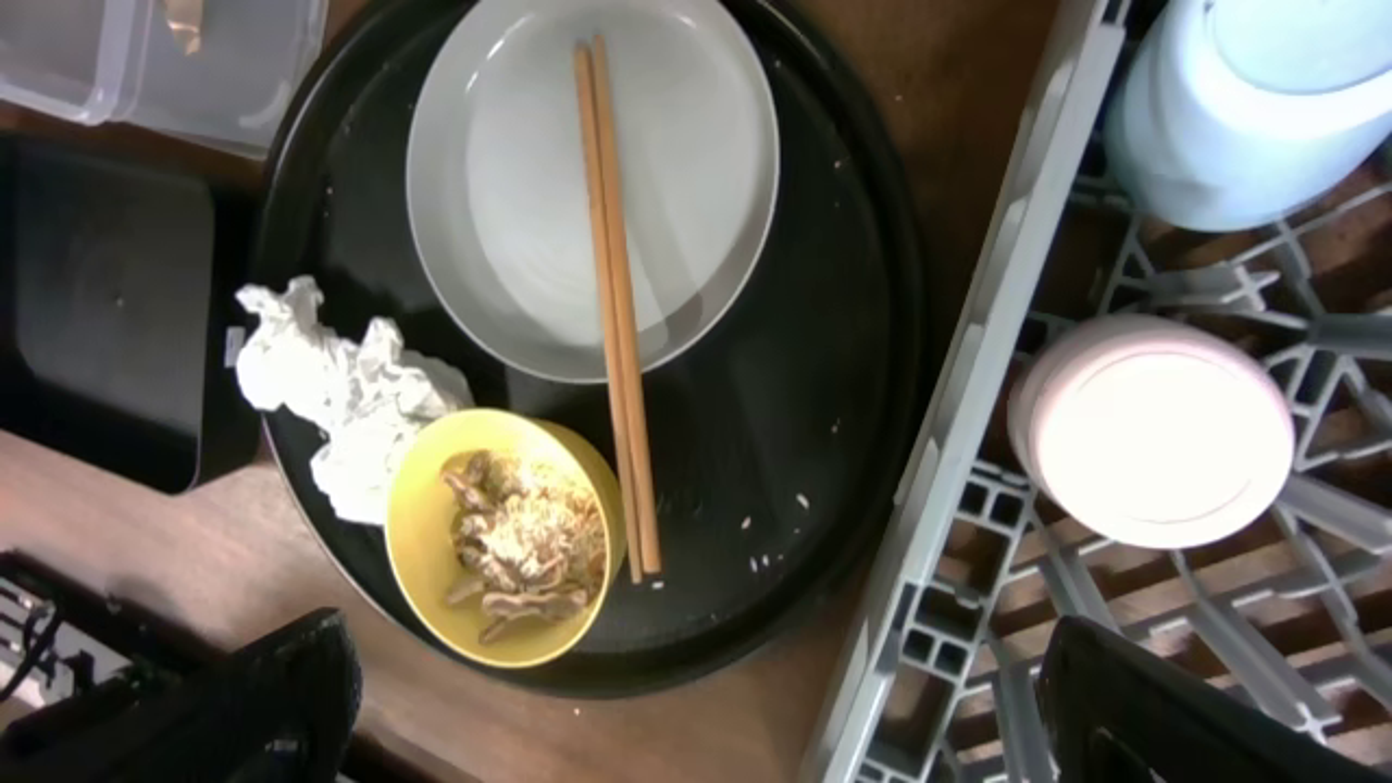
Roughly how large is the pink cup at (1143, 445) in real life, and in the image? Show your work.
Physical size ≈ 5.8 cm
Edge pixels: (1099, 534), (1201, 331)
Apparent size = √((1201 − 1099)² + (534 − 331)²) = 227 px
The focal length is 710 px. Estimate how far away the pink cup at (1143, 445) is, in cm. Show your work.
Depth = focal length × physical size ÷ apparent size = 710 × 5.8 ÷ 227 = 18.1 cm
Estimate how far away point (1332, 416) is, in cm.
24.4
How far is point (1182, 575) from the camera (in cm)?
26.9
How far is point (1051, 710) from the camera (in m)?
0.092
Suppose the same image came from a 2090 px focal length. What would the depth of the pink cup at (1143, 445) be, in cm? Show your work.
Depth = focal length × physical size ÷ apparent size = 2090 × 5.8 ÷ 227 = 53.4 cm
